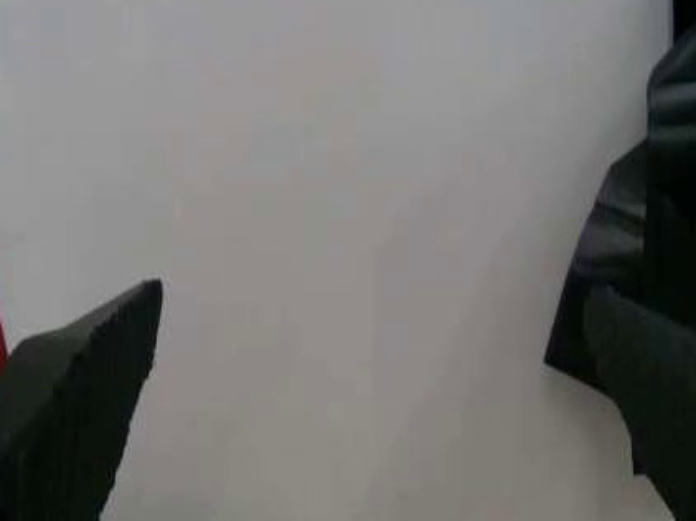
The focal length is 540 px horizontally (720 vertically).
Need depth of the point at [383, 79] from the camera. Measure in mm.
The camera depth at the point at [383, 79] is 398 millimetres.
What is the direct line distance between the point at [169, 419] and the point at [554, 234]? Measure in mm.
In the real scene, the point at [169, 419] and the point at [554, 234] are separated by 332 millimetres, point to point.
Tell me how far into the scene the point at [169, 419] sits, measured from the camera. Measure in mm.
Seen from the camera, the point at [169, 419] lies at a depth of 454 millimetres.
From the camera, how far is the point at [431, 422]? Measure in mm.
The depth of the point at [431, 422] is 423 millimetres.
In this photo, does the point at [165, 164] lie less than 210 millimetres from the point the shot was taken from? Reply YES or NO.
NO
